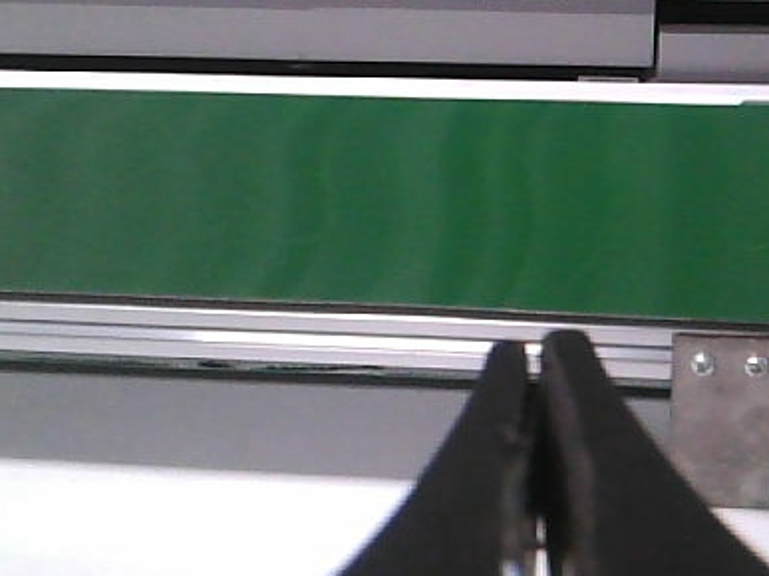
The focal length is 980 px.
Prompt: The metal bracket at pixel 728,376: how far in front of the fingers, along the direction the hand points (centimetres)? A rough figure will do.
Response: 16 centimetres

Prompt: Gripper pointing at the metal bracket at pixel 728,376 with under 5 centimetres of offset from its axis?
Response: nope

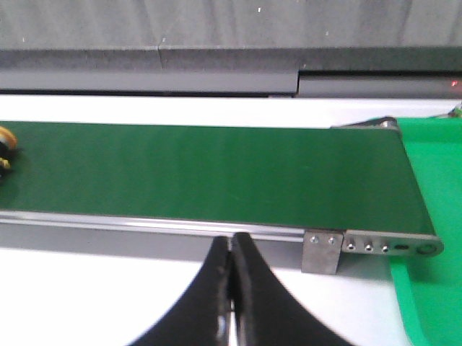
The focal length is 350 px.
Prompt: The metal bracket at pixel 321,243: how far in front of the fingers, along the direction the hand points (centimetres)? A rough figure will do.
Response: 18 centimetres

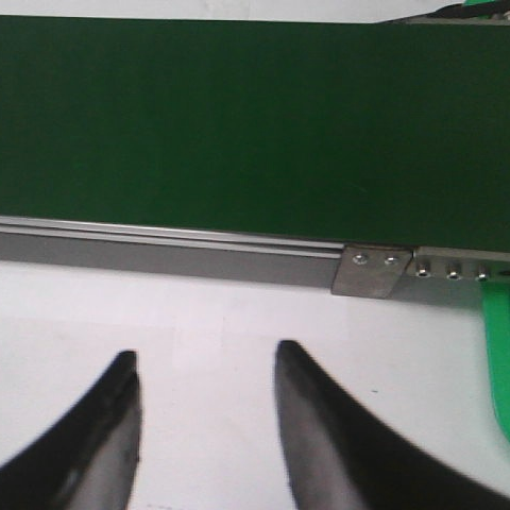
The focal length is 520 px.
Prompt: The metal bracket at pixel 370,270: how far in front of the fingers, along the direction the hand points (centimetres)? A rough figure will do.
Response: 17 centimetres

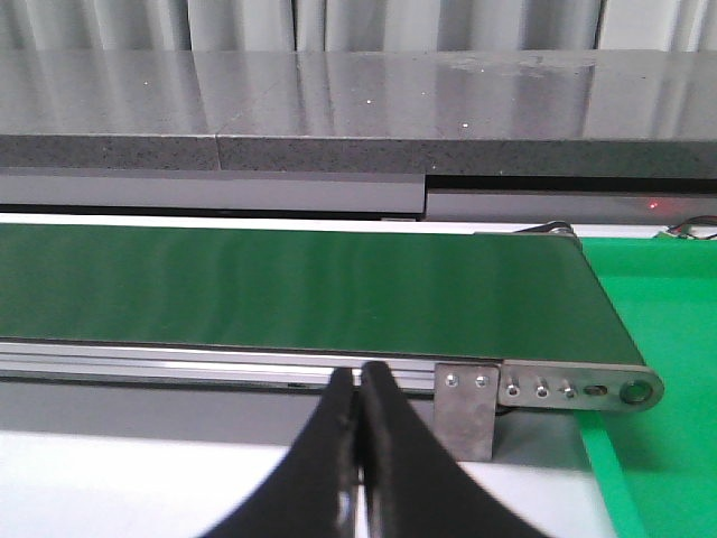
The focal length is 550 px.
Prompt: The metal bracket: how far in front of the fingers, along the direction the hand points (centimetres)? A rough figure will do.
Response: 16 centimetres

